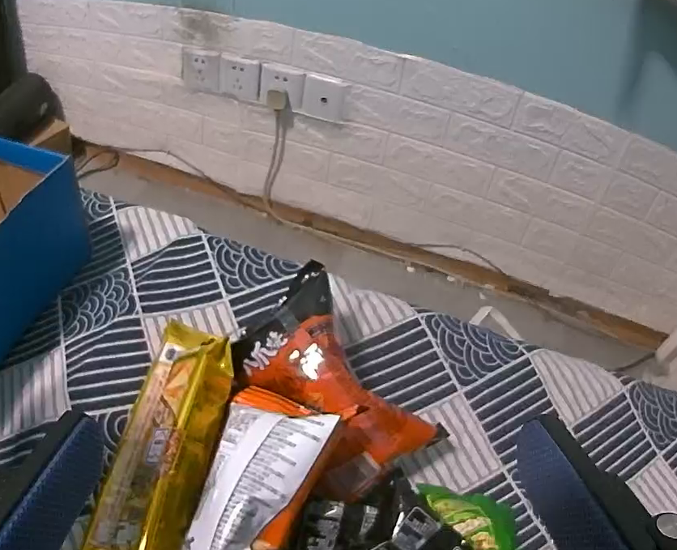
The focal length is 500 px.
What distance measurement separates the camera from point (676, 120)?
639 mm

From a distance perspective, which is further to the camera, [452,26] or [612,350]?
[612,350]

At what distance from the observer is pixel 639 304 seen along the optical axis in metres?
0.89

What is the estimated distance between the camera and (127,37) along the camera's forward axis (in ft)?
2.86

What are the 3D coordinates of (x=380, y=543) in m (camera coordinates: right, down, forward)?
(0.023, 0.141, 0.236)

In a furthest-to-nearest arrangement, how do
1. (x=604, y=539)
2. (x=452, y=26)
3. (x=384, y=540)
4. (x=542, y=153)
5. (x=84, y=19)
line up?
(x=84, y=19), (x=542, y=153), (x=452, y=26), (x=384, y=540), (x=604, y=539)

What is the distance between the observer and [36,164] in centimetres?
37.4

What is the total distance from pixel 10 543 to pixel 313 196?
0.96 meters

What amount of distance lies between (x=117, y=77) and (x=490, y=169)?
78.5cm

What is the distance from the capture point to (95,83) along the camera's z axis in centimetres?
97.3

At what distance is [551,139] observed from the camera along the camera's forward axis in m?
0.75

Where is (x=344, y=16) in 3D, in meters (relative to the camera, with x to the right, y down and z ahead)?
(0.014, -0.416, 0.732)

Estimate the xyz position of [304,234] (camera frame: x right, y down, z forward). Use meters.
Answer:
(-0.069, -0.084, 1.032)

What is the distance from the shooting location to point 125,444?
11.33 inches

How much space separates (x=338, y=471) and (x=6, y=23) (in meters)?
1.21

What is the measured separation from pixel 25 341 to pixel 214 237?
194mm

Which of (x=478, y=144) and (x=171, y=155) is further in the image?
(x=171, y=155)

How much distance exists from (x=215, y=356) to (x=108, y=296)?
0.15m

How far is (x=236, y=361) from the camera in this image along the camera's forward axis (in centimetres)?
32.4

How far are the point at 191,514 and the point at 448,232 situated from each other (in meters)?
0.79

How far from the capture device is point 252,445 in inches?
9.73

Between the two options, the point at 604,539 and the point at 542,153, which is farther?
the point at 542,153

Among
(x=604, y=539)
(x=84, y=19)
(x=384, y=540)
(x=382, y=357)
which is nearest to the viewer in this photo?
(x=604, y=539)
